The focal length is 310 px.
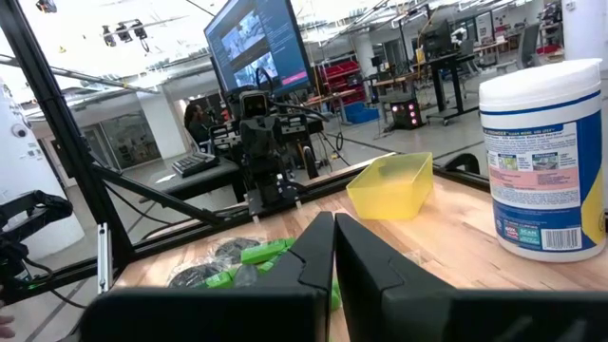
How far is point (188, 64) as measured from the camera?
5.24 meters

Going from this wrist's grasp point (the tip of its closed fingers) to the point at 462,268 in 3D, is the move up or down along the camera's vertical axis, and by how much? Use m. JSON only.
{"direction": "down", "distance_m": 0.102}

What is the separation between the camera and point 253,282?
42.3cm

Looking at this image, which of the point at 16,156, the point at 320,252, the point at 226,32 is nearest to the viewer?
the point at 320,252

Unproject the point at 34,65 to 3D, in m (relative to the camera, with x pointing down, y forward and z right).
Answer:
(-0.210, 0.596, -0.521)

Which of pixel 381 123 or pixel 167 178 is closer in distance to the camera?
pixel 167 178

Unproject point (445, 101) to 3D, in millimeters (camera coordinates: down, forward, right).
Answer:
(-1242, 5329, 2462)

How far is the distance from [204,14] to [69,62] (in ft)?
7.24

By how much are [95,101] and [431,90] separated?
5.79m

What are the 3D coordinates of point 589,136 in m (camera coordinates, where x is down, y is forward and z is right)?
(-0.037, 0.308, 0.289)

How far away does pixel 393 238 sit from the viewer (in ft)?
1.65

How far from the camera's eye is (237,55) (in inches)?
55.95

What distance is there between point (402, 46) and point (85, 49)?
5.29 m

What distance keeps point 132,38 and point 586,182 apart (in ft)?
19.21

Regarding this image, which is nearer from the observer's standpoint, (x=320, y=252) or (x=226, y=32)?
(x=320, y=252)

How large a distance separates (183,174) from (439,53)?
4.85 m

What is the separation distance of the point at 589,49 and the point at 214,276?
5.57 meters

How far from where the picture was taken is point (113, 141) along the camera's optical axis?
5.03 m

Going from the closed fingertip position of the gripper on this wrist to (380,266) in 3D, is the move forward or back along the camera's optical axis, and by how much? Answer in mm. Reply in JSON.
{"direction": "back", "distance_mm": 43}

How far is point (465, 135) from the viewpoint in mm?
3977

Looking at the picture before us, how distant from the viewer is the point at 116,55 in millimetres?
4872

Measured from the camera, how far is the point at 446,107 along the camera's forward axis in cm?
543.0

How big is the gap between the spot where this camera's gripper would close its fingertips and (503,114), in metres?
0.32

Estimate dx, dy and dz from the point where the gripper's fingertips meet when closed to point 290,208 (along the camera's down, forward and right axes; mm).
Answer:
(69, 655, -41)

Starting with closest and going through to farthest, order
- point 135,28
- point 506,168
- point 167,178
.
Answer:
1. point 506,168
2. point 167,178
3. point 135,28

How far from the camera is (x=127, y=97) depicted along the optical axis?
16.538 feet
